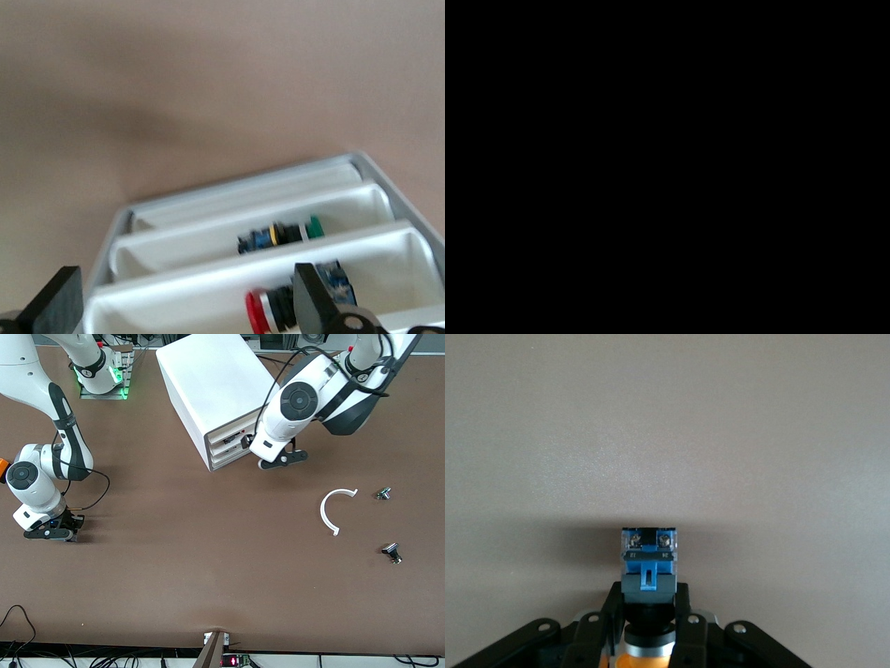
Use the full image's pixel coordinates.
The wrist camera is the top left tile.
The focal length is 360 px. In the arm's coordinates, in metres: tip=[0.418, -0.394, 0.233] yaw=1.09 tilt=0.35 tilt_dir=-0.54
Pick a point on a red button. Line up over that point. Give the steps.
Red button: at (260, 309)
Where the gripper would land: (206, 99)
Offset right in the image ≈ 0.042 m
Offset up in the image ≈ -0.100 m
Image right, in the arm's axes = (cos(yaw), sin(yaw)) = (cos(1.09), sin(1.09)) = (0.462, 0.887)
Image up, in the arm's axes = (-sin(yaw), cos(yaw)) = (-0.887, 0.462)
Move = offset right × image right + offset up × image up = 0.042 × (0.462, 0.887) + (-0.100) × (-0.887, 0.462) = (0.108, -0.009) m
New position = tip + move = (0.418, -0.394) + (0.108, -0.009) = (0.526, -0.403) m
Distance to move = √(0.108² + (-0.009)²) = 0.108 m
Already lined up (within 0.02 m)? 0.108 ≥ 0.02, so no
